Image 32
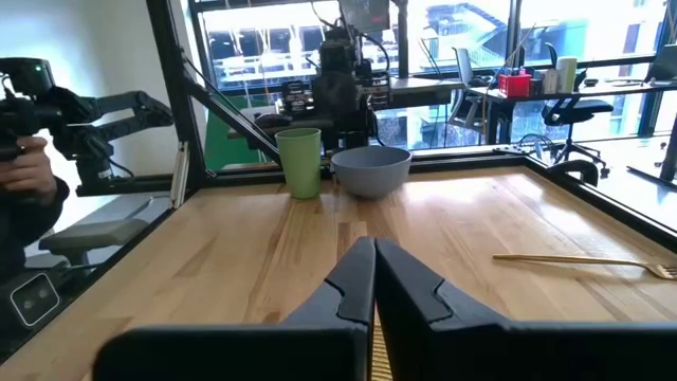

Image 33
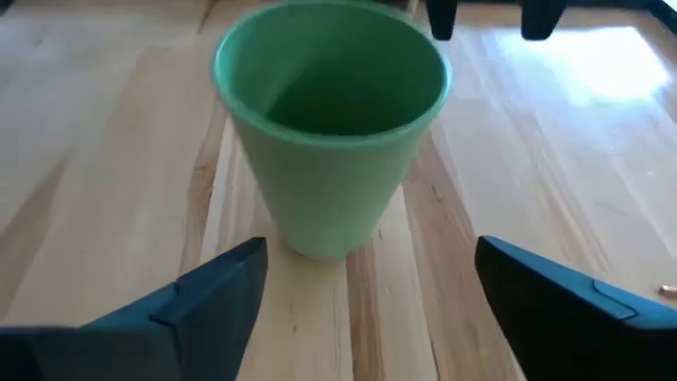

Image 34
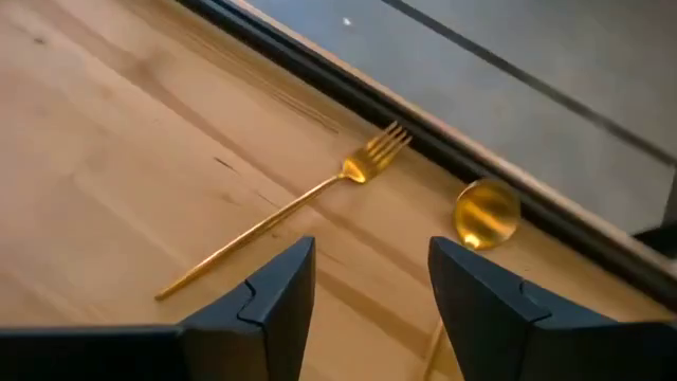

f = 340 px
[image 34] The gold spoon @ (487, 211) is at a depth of 26.5 cm.
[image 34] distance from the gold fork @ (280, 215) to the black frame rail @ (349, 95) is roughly 12.3 cm
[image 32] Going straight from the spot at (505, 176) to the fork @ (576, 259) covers 32.5 cm.
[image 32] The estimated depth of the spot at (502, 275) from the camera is 39.6 cm.
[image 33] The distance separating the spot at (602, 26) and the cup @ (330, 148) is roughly 46.1 cm.
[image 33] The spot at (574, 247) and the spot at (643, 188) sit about 9.1 cm from each other.
